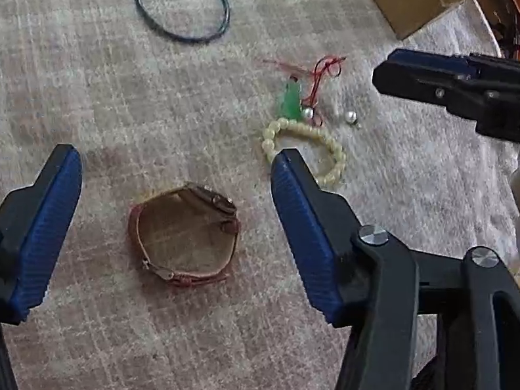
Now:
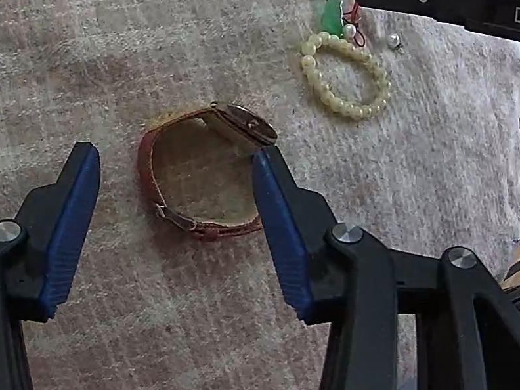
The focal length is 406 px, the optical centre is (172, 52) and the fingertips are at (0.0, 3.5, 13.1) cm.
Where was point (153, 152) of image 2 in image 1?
[139, 220]
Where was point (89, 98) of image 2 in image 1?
[90, 180]
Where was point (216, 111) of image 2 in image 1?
[188, 190]
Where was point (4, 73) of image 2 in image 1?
[24, 162]
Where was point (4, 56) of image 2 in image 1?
[23, 148]
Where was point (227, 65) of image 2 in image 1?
[199, 151]
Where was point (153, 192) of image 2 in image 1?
[139, 251]
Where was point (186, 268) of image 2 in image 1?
[168, 309]
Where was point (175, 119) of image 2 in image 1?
[157, 195]
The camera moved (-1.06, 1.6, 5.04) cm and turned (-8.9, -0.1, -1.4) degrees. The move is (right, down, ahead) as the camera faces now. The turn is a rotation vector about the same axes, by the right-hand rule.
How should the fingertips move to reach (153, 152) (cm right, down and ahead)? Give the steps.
Same point in image 1: (139, 220)
Lens distortion: too large to triangulate
Depth ~ 16.4 cm
Right of the camera = (x - centre x) * depth / focal length = (153 - 172) * 16.4 / 406 = -0.8 cm
Down from the camera = (y - centre y) * depth / focal length = (152 - 52) * 16.4 / 406 = 4.0 cm
Offset = (right, down, depth) - fingertips = (-0.8, 4.0, 16.4) - (0.0, 3.5, 13.1) = (-0.8, 0.5, 3.3) cm
Would the fingertips close on that exact spot? no
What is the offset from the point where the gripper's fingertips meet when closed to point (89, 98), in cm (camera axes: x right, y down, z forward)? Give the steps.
Same point in image 1: (90, 180)
Lens distortion: too large to triangulate
Depth ~ 16.2 cm
Right of the camera = (x - centre x) * depth / focal length = (89 - 172) * 16.2 / 406 = -3.3 cm
Down from the camera = (y - centre y) * depth / focal length = (98 - 52) * 16.2 / 406 = 1.8 cm
Offset = (right, down, depth) - fingertips = (-3.3, 1.8, 16.2) - (0.0, 3.5, 13.1) = (-3.3, -1.7, 3.1) cm
Would the fingertips close on that exact spot? no
